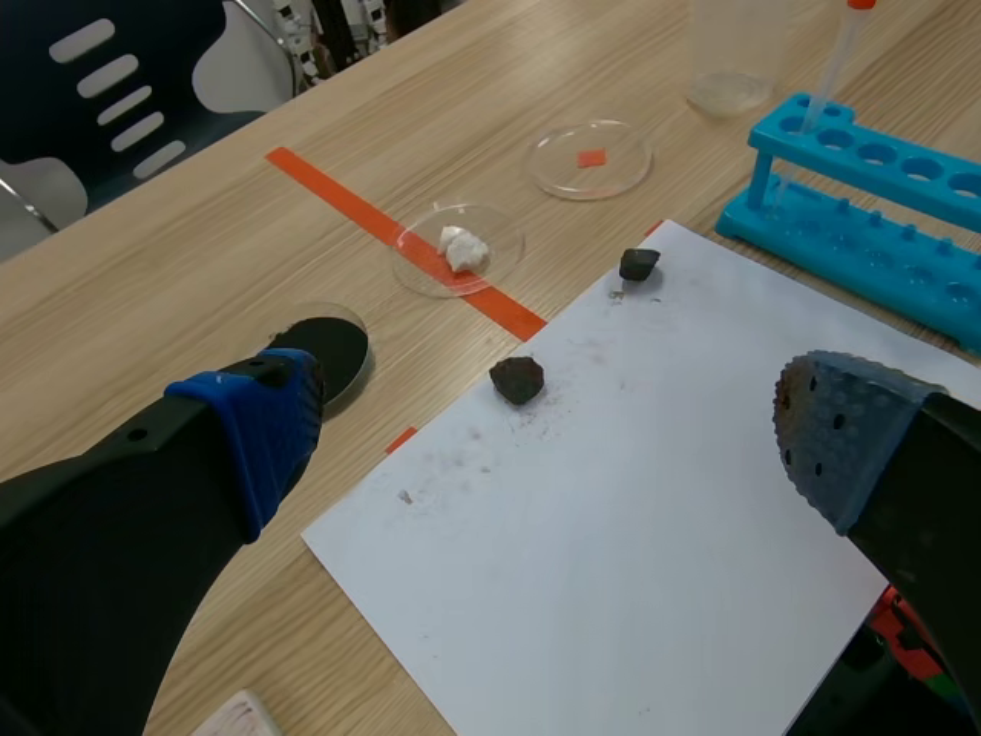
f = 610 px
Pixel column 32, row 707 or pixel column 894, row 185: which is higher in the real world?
Pixel column 32, row 707

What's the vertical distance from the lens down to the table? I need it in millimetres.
272 millimeters

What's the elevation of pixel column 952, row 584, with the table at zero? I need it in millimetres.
185 millimeters

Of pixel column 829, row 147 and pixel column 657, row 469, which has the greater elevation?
Pixel column 829, row 147

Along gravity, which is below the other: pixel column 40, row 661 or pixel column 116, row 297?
Pixel column 116, row 297

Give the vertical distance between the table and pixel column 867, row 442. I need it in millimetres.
188 millimeters

